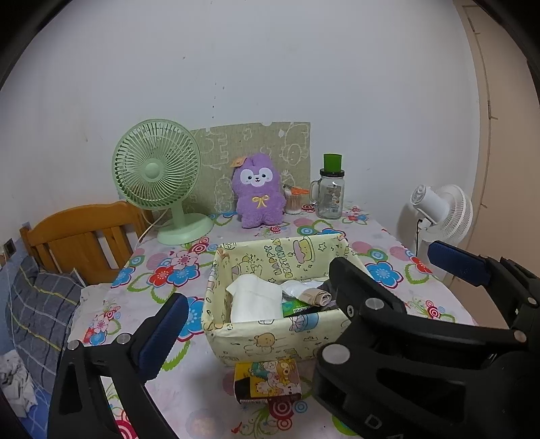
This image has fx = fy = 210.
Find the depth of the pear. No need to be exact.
Not in frame.

Point to a purple plush toy, then give the depth in centimetres.
(258, 191), 54 centimeters

Find the pale yellow cartoon-print fabric box. Give the pixel, then the depth in centimetres.
(270, 341), 19 centimeters

Of the point at (274, 141) and the small cartoon-print pack, which has the smaller depth?
The small cartoon-print pack.

